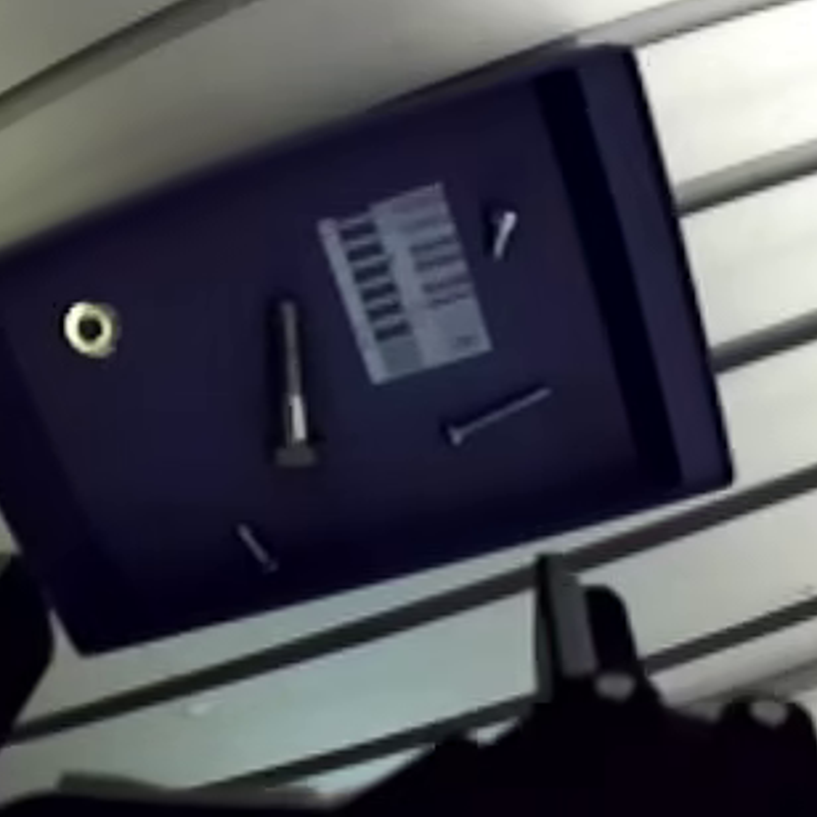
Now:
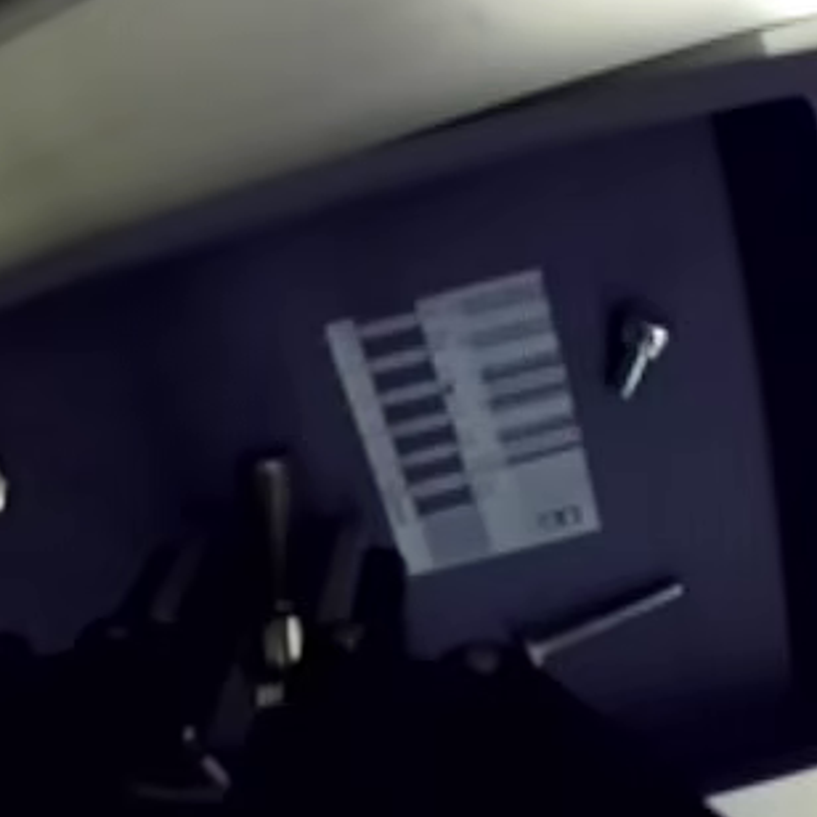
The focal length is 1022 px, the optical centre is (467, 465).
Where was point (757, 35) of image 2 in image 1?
[574, 37]
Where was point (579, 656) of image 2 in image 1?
[488, 440]
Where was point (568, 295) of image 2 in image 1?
[459, 197]
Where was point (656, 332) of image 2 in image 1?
[509, 215]
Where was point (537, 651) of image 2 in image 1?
[456, 433]
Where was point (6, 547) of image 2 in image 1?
[116, 375]
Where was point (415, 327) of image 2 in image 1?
[369, 221]
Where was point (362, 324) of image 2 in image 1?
[339, 221]
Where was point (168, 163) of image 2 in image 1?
[225, 130]
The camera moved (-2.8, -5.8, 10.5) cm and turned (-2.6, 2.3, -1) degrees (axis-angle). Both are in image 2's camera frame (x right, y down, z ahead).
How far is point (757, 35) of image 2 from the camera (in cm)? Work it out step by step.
In image 1: (574, 37)
Lens distortion: too large to triangulate
Depth by eye: about 15.2 cm
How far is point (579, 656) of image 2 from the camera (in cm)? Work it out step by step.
In image 1: (488, 440)
Lens distortion: small
With the camera's turn undone = (488, 440) rotated by (2.6, -2.3, 1) degrees = (448, 394)
Disparity in y = 394 - 656 = -262 px
Pixels from centre = 394 - 465 = -71 px
Depth = (focal length * move down - pixels from centre * move ahead) / disparity = (1022 * (-5.8) - (-71) * 10.5) / (-262) = (-5927.6 - (-745.5)) / (-262) = -5182.1 / (-262) = 19.8 cm
